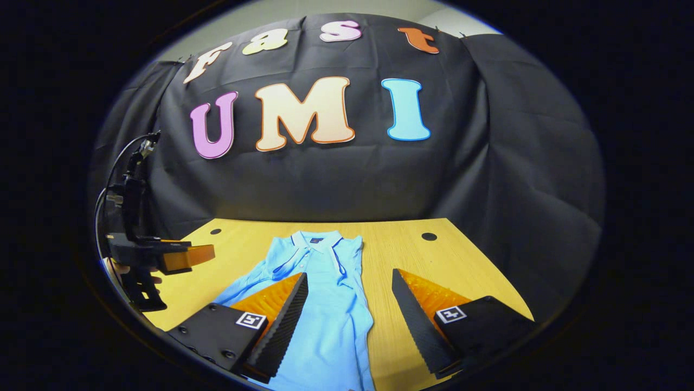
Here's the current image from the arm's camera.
Of pixel (380, 273) and pixel (264, 126), the shallower in depth is pixel (380, 273).
The depth of pixel (231, 250) is 46.4 cm.
In this image, the depth of pixel (231, 298) is roughly 26.8 cm.
The estimated depth of pixel (328, 235) from the camera is 55.0 cm.
Between pixel (223, 98) and pixel (423, 308), the nearer to the camera turns out to be pixel (423, 308).
